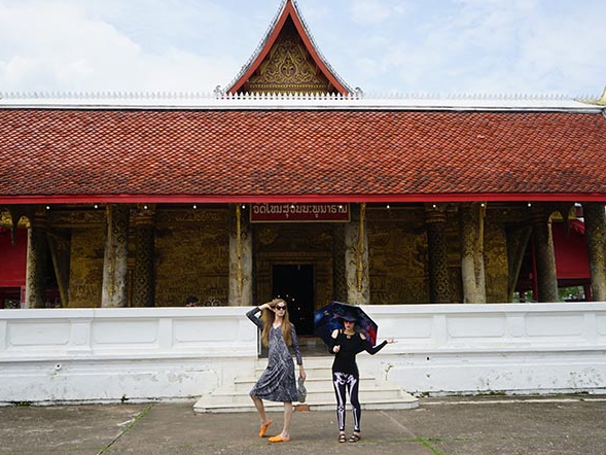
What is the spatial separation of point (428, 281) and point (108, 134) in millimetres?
7741

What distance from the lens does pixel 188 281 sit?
1282 cm

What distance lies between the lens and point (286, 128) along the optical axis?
11.6m

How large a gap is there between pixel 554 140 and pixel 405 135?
3087mm

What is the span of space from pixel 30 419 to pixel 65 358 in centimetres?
125

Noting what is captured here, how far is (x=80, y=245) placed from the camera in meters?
13.0

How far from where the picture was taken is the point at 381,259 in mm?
13182

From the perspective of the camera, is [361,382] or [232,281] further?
[232,281]

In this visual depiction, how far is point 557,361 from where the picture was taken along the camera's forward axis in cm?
850

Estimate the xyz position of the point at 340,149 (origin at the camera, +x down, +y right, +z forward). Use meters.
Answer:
(-1.53, 0.73, 10.88)

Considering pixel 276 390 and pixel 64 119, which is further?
pixel 64 119

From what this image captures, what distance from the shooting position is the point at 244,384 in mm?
7869

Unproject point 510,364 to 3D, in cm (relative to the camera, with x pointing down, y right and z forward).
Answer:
(210, 317, 844)

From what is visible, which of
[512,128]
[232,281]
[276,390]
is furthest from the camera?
[512,128]

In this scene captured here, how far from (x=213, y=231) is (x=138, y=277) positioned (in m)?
2.14

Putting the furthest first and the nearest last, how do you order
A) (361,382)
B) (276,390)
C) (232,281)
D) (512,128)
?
(512,128), (232,281), (361,382), (276,390)

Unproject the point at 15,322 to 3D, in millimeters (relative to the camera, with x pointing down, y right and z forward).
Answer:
(1404, -4235, 8212)

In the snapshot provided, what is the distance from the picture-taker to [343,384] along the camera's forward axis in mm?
5380

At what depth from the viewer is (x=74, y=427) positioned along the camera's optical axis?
20.8ft

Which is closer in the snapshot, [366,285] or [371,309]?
[371,309]

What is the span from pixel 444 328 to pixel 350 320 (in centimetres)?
356

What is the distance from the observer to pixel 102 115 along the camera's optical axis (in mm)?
11866

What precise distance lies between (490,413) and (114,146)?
8097mm
